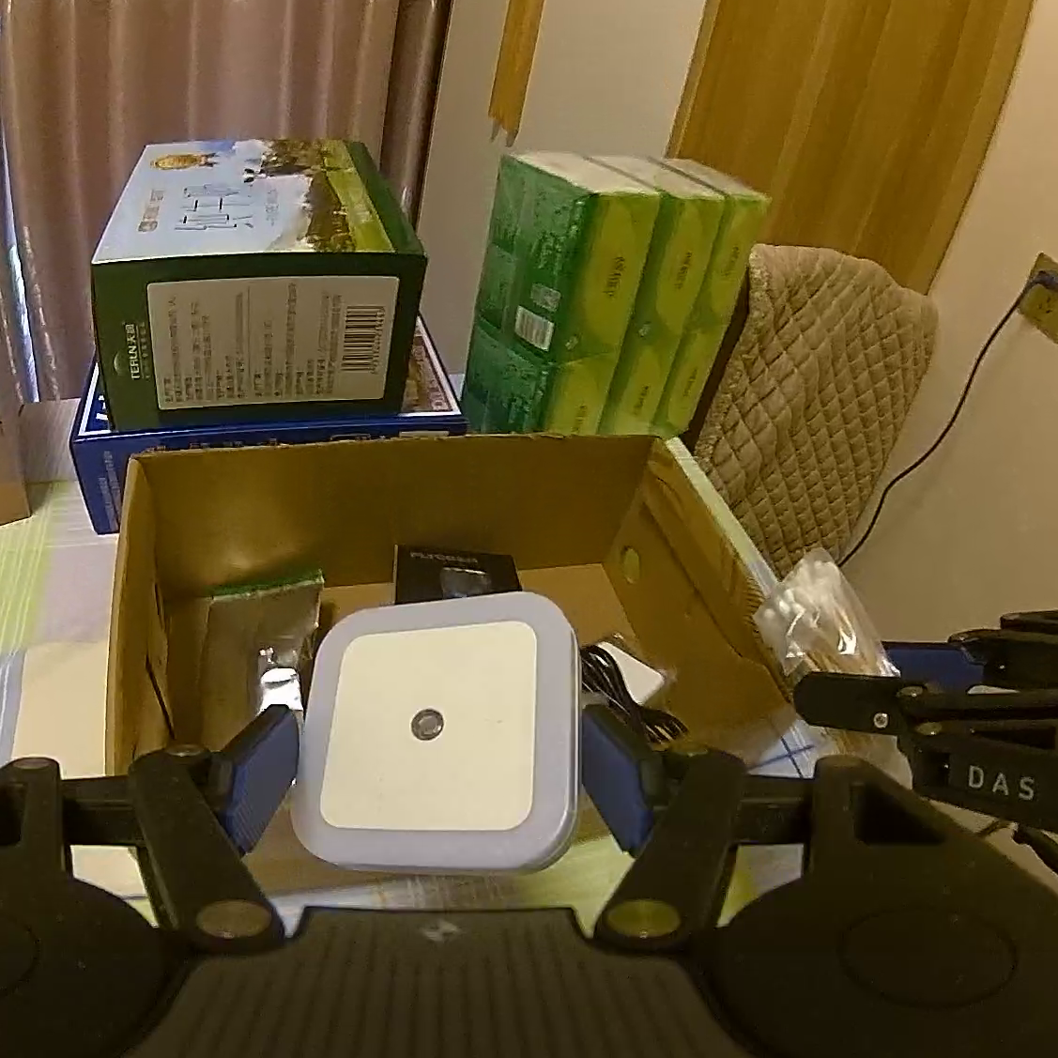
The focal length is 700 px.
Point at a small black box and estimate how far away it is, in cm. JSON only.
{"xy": [454, 570], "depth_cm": 43.3}
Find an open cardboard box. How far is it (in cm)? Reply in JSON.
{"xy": [384, 490], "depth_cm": 42.2}
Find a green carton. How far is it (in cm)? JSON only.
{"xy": [262, 302], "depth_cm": 38.5}
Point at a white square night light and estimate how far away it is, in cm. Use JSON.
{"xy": [436, 727], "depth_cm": 14.6}
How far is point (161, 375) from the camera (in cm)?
40.3
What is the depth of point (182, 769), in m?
0.09
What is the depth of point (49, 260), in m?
1.18
